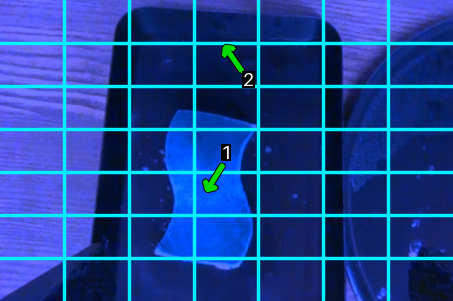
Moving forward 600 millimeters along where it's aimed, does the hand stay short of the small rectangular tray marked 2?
no
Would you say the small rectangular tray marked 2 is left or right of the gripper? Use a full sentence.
To reach the small rectangular tray marked 2, the hand has to go left.
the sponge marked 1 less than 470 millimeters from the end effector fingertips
yes
